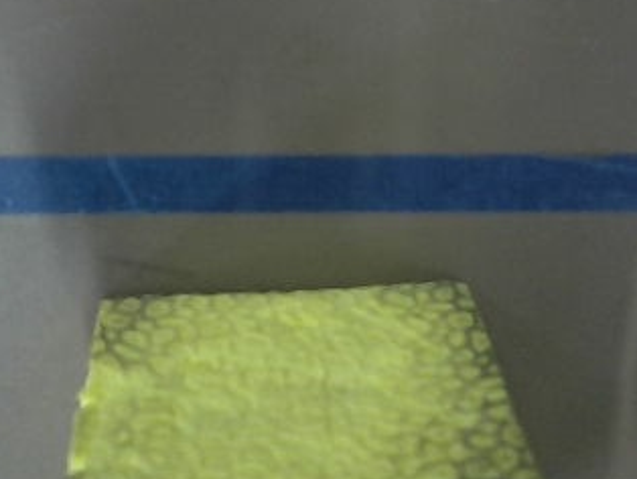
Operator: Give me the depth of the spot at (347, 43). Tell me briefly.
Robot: I'd say 0.134 metres.
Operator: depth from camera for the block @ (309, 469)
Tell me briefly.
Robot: Looks like 0.121 metres.
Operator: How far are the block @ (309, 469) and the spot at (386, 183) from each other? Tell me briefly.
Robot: ~0.047 metres
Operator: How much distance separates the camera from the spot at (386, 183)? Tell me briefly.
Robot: 0.146 metres from the camera.
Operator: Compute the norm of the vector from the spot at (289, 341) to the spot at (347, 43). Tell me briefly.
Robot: Estimated: 0.045 metres.
